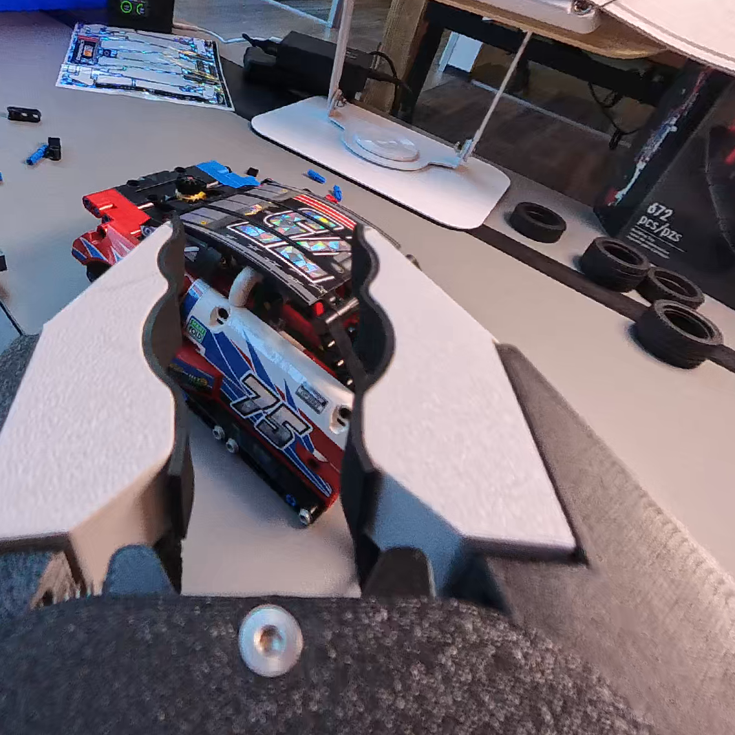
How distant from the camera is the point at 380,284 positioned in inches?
4.27

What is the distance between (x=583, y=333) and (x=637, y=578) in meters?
0.32

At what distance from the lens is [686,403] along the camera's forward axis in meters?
0.35

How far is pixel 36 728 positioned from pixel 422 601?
0.04m

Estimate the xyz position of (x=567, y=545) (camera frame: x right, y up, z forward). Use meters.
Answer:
(0.022, -0.020, 0.072)

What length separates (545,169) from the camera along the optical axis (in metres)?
2.65

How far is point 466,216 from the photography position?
432mm

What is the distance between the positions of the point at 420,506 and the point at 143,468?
36 millimetres

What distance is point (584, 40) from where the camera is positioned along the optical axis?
351 mm

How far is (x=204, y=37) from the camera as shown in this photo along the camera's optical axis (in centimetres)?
56.3

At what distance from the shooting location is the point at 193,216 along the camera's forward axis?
0.21 m

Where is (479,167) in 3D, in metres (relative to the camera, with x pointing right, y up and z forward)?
(0.107, 0.203, 0.517)

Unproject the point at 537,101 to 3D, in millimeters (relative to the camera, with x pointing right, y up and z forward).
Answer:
(1161, 1897, 3634)

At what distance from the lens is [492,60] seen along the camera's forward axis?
147.14 inches

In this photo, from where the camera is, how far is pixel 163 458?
0.231 feet
